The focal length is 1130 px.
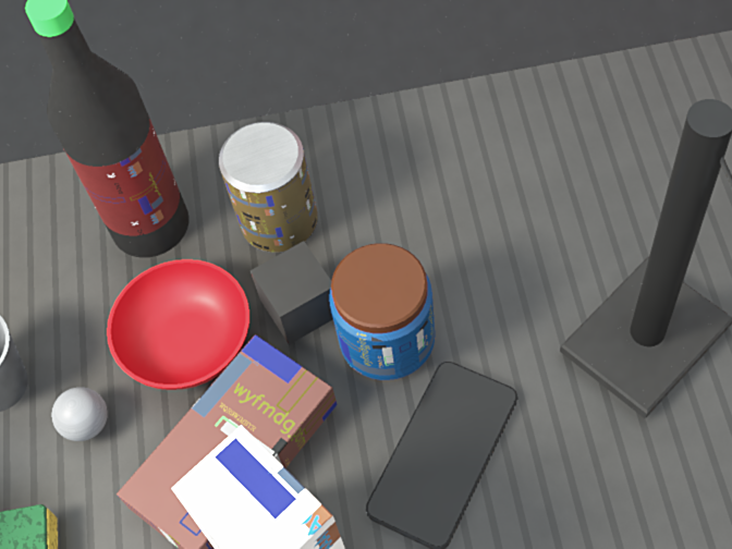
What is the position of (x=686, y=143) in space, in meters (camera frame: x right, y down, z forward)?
(0.204, -0.084, 0.718)

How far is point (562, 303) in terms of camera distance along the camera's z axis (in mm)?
1003

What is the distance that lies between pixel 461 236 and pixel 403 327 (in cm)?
17.1

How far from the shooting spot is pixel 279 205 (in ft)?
3.22

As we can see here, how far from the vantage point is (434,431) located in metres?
0.94

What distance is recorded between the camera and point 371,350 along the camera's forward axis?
92.4cm

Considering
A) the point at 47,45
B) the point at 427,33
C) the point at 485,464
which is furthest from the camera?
the point at 427,33

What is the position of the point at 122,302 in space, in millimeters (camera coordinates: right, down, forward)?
(-217, 25, 1005)

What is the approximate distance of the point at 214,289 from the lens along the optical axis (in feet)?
3.35

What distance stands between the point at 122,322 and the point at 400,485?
0.946ft

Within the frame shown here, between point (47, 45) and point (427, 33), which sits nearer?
point (47, 45)

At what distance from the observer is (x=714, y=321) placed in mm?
965

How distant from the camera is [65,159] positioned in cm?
112.8

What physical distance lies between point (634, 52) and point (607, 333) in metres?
0.33

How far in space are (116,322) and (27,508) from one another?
0.578 feet

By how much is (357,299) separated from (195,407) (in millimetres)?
167

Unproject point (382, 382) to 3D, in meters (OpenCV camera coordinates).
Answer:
(0.015, 0.094, 0.980)

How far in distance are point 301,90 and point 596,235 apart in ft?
3.67

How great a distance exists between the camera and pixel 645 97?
3.625ft

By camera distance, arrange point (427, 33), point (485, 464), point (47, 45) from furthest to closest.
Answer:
1. point (427, 33)
2. point (485, 464)
3. point (47, 45)

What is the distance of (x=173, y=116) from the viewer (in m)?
2.06

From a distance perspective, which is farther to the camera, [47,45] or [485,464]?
[485,464]
